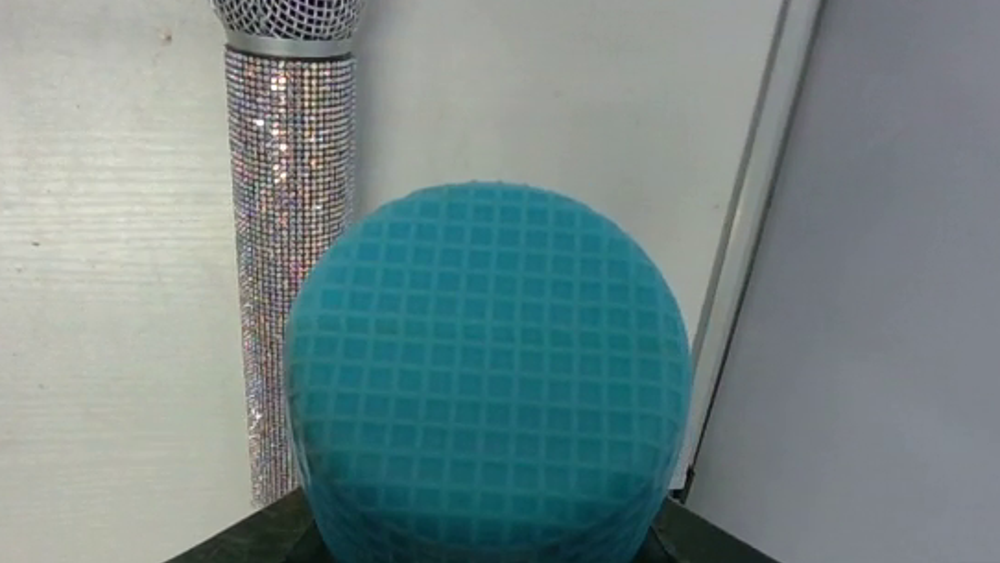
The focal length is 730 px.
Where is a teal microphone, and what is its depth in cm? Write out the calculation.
Position in the image: (489, 373)
Opposite edges: (290, 410), (687, 410)
Size in pixels = 687 − 290 = 397 px
Actual size ≈ 4.1 cm
Depth = focal length × actual size / size in pixels = 730 × 4.1 / 397 = 7.5 cm
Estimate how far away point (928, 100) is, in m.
0.260
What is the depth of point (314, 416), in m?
0.073
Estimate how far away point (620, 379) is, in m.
0.075
